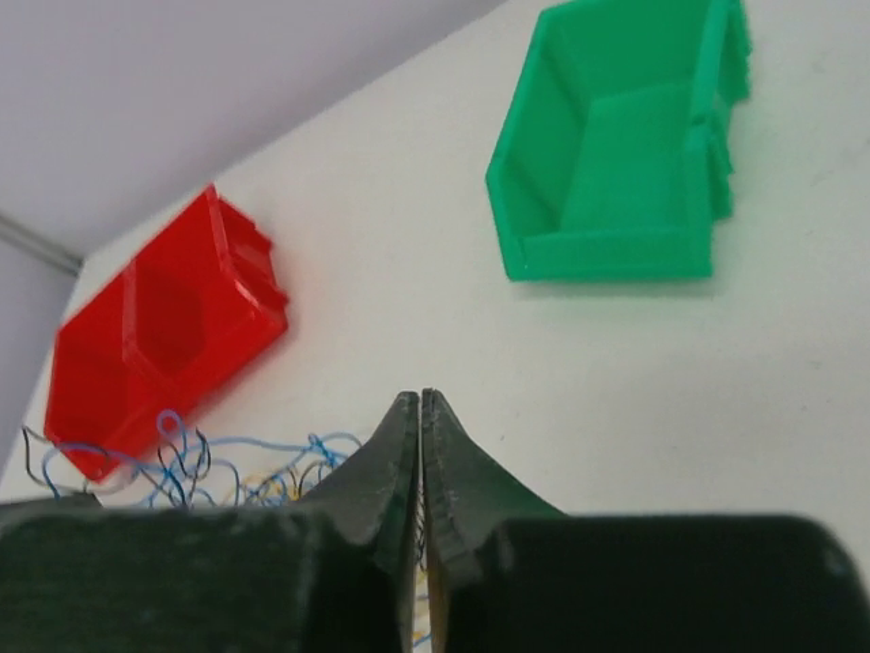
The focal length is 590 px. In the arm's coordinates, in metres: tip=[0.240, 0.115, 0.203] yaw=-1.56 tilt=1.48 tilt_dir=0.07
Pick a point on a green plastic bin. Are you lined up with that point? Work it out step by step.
Green plastic bin: at (609, 193)
Going straight down, the gripper lands at: (642, 549)
Error right in the image ~ 0.025 m, ignoring height (the point only appears left of the landing spot because of the viewpoint)
Error up in the image ~ 0.223 m
Image right, in the arm's axes = (cos(yaw), sin(yaw)) = (cos(-1.56), sin(-1.56)) = (0.011, -1.000)
Image up, in the arm's axes = (-sin(yaw), cos(yaw)) = (1.000, 0.011)
Move = error right * image right + error up * image up = 0.025 * (0.011, -1.000) + 0.223 * (1.000, 0.011) = (0.223, -0.023) m
New position = tip + move = (0.240, 0.115) + (0.223, -0.023) = (0.463, 0.092) m
Distance to move = sqrt(0.223**2 + (-0.023)**2) = 0.224 m
Lined up (within 0.02 m)? 0.224 >= 0.02, so no
